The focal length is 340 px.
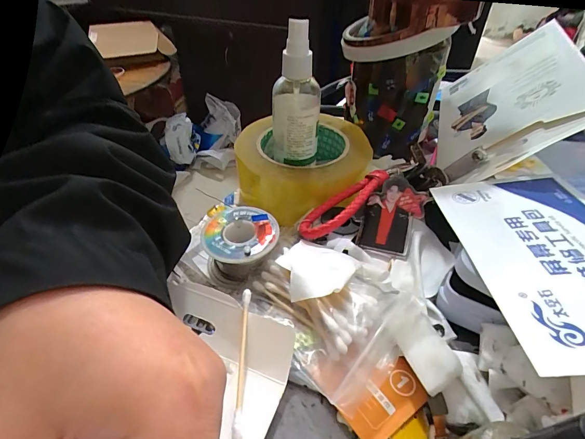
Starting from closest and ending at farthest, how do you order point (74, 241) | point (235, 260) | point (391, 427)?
point (74, 241) < point (391, 427) < point (235, 260)

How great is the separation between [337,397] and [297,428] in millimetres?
30

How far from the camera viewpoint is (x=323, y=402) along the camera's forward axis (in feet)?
0.573

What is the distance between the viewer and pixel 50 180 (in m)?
0.153

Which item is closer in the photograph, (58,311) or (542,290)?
(58,311)

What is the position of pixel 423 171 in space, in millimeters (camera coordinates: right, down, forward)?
(108, -40, 277)

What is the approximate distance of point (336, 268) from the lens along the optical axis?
0.672 ft

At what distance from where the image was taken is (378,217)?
25.7 cm

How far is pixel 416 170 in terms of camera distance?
0.892 feet

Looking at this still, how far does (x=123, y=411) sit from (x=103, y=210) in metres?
0.090

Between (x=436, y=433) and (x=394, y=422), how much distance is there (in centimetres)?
1.9

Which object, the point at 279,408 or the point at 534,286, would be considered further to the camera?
the point at 279,408

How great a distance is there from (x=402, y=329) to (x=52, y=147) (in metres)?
0.206

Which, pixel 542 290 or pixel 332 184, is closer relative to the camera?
pixel 542 290

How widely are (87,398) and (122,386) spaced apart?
11 mm

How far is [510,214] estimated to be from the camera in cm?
19.7

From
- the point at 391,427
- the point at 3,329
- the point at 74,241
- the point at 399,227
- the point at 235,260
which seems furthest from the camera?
the point at 399,227

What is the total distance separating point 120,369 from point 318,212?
18.2 centimetres

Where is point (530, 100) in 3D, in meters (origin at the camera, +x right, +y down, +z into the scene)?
(0.203, -0.102, 0.287)

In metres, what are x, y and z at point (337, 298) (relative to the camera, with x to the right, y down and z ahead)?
(0.026, 0.045, 0.194)

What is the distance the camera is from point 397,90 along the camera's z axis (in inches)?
12.52

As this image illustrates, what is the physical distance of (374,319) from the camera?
18.4cm

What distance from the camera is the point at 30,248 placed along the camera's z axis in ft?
0.418
